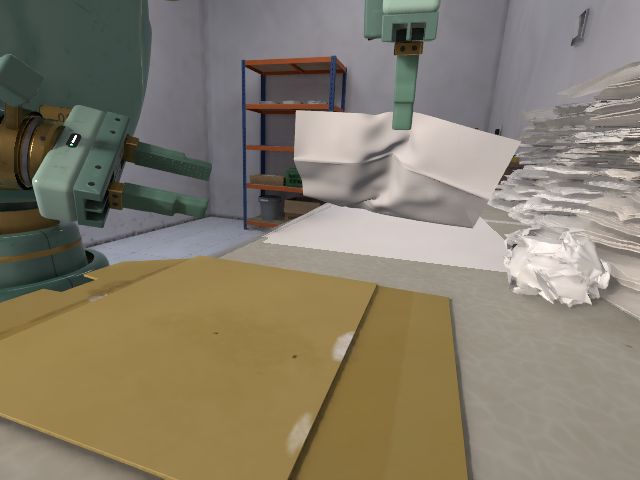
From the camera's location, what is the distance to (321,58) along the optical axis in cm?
279.3

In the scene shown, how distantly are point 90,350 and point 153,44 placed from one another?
3.577m

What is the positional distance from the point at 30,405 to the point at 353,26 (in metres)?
3.565

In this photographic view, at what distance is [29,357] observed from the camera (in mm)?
142

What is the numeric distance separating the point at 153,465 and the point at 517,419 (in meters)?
0.127

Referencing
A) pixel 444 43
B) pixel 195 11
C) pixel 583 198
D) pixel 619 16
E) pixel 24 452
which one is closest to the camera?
pixel 24 452

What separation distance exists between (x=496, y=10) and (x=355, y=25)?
116.4cm

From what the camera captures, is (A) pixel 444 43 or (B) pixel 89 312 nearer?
(B) pixel 89 312

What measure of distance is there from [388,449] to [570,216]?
545mm

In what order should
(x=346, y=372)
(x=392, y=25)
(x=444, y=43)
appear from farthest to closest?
(x=444, y=43)
(x=392, y=25)
(x=346, y=372)

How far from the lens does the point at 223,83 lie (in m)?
3.559

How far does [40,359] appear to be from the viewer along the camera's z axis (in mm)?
141

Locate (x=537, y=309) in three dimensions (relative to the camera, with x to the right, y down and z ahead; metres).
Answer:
(0.146, 0.047, 0.221)

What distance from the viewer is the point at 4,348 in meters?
0.147

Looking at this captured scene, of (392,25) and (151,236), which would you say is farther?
(151,236)

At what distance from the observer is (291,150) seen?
306.3 cm

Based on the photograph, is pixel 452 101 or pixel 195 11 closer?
pixel 452 101

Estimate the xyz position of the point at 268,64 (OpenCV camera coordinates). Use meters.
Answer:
(-0.484, -1.648, 3.084)

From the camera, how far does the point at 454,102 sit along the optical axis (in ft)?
9.514

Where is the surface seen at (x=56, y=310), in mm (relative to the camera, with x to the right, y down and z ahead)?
(-149, 40, 186)

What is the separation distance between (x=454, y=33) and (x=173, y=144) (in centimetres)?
277.3

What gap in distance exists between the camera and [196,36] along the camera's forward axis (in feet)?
11.175

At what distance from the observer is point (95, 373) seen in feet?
0.439
